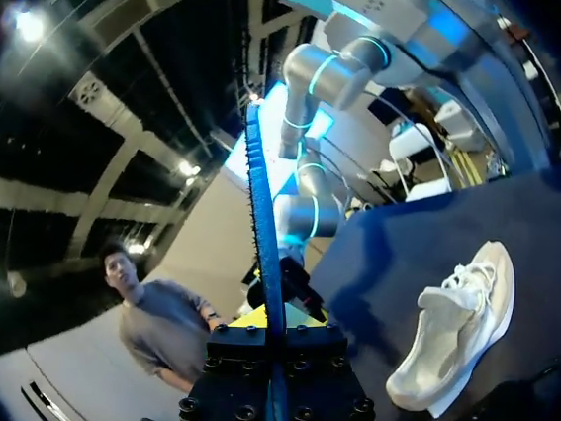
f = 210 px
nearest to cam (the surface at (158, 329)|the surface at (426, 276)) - The surface at (426, 276)
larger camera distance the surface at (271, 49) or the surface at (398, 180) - The surface at (271, 49)
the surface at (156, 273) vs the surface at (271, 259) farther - The surface at (156, 273)
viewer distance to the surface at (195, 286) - 2.42 meters
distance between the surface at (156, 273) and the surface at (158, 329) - 1.94 meters
